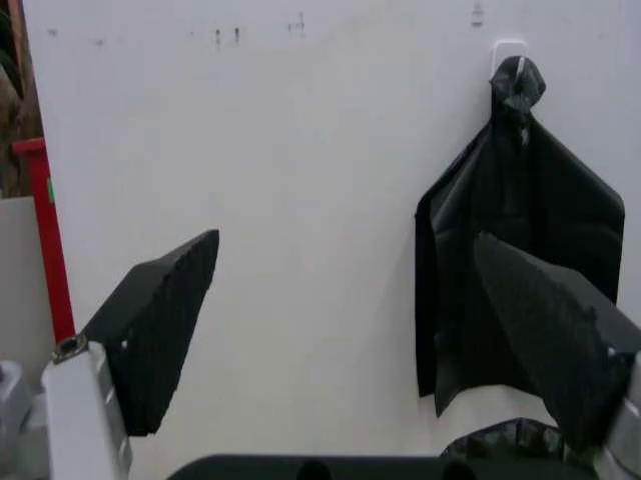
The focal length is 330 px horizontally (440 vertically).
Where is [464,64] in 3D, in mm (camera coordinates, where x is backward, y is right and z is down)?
(-518, 233, -214)

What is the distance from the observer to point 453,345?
54.7cm

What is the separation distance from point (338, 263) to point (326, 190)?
9.8 centimetres

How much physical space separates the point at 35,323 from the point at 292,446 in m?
0.718

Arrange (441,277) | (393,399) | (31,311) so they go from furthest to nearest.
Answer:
(31,311) > (393,399) > (441,277)

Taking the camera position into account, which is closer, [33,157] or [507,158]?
[507,158]

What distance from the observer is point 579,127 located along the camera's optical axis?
20.83 inches

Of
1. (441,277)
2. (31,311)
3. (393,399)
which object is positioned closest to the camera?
(441,277)

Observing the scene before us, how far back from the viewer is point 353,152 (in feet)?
1.775

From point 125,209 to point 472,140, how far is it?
595 millimetres

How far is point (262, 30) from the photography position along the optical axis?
1.692 ft

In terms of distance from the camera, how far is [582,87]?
0.520m

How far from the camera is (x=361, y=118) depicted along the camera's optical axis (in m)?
0.533

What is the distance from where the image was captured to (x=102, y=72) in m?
0.528

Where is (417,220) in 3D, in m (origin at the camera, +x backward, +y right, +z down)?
(-0.549, 0.166, -0.028)

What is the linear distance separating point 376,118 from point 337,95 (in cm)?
7.0

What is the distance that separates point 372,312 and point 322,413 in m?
0.177

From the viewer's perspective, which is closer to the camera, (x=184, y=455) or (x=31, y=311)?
(x=184, y=455)

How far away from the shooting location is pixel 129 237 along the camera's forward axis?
0.568m

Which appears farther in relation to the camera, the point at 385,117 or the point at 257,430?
the point at 257,430

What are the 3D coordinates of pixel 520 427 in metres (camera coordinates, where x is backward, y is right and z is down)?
(-0.408, 0.254, 0.176)

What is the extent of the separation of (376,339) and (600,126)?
45.5 cm

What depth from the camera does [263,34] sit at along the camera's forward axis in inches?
20.33
